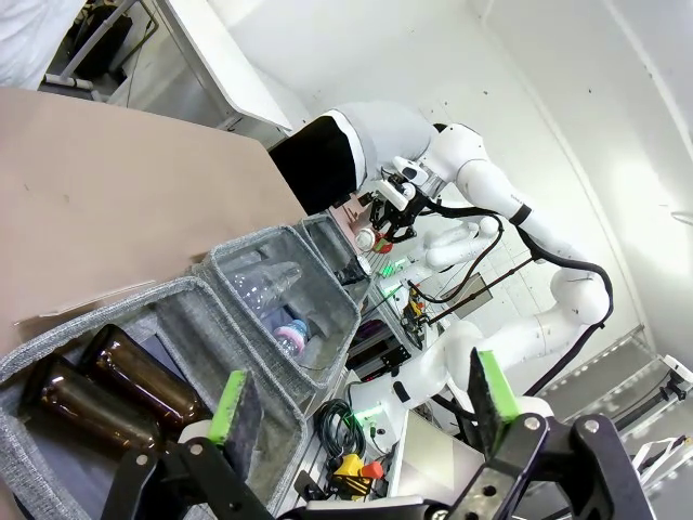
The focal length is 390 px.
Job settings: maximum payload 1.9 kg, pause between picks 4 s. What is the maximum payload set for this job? The maximum payload is set to 1.9 kg.
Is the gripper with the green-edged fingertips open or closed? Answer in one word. Open
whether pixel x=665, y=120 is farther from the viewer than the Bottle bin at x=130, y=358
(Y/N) Y
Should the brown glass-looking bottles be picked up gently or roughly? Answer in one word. Gently
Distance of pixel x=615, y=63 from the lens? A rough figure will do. 5 ft
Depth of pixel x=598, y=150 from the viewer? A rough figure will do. 7 ft
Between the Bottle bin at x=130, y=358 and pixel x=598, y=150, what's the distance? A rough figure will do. 10 ft
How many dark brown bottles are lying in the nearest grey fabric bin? There are two dark brown bottles in the nearest bin.
